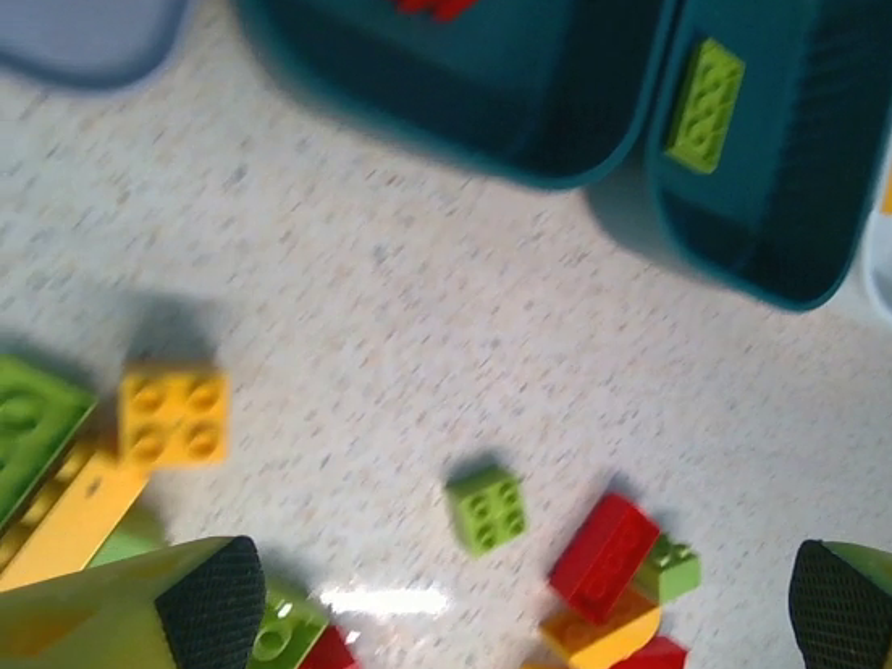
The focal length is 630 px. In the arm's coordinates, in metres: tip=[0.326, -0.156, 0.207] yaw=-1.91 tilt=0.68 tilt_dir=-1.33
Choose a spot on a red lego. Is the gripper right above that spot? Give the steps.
Red lego: pixel (616, 538)
Where the gripper would land: (262, 376)
Error right in the picture ≈ 0.173 m
Error up in the picture ≈ -0.105 m
Picture right, in the arm's axes = (cos(yaw), sin(yaw)) = (cos(-1.91), sin(-1.91)) = (-0.333, -0.943)
Picture up, in the arm's axes = (-sin(yaw), cos(yaw)) = (0.943, -0.333)
Move = error right * picture right + error up * picture up = 0.173 * (-0.333, -0.943) + (-0.105) * (0.943, -0.333) = (-0.157, -0.128) m
Goal = tip + move = (0.326, -0.156) + (-0.157, -0.128) = (0.169, -0.284) m
Distance to move = sqrt((-0.157)^2 + (-0.128)^2) = 0.203 m
Lined up (within 0.02 m)? 0.203 >= 0.02, so no
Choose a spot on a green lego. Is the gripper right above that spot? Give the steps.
Green lego: pixel (487, 503)
Where the gripper would land: (262, 376)
Error right in the picture ≈ 0.092 m
Error up in the picture ≈ -0.066 m
Picture right, in the arm's axes = (cos(yaw), sin(yaw)) = (cos(-1.91), sin(-1.91)) = (-0.333, -0.943)
Picture up, in the arm's axes = (-sin(yaw), cos(yaw)) = (0.943, -0.333)
Move = error right * picture right + error up * picture up = 0.092 * (-0.333, -0.943) + (-0.066) * (0.943, -0.333) = (-0.093, -0.065) m
Goal = tip + move = (0.326, -0.156) + (-0.093, -0.065) = (0.233, -0.221) m
Distance to move = sqrt((-0.093)^2 + (-0.065)^2) = 0.113 m
Lined up (within 0.02 m)? 0.113 >= 0.02, so no
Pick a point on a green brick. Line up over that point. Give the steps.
Green brick: pixel (669, 574)
Where the gripper would land: (262, 376)
Error right in the picture ≈ 0.202 m
Error up in the picture ≈ -0.129 m
Picture right, in the arm's axes = (cos(yaw), sin(yaw)) = (cos(-1.91), sin(-1.91)) = (-0.333, -0.943)
Picture up, in the arm's axes = (-sin(yaw), cos(yaw)) = (0.943, -0.333)
Move = error right * picture right + error up * picture up = 0.202 * (-0.333, -0.943) + (-0.129) * (0.943, -0.333) = (-0.189, -0.148) m
Goal = tip + move = (0.326, -0.156) + (-0.189, -0.148) = (0.137, -0.304) m
Distance to move = sqrt((-0.189)^2 + (-0.148)^2) = 0.240 m
Lined up before the move (within 0.02 m)? 0.240 >= 0.02, so no
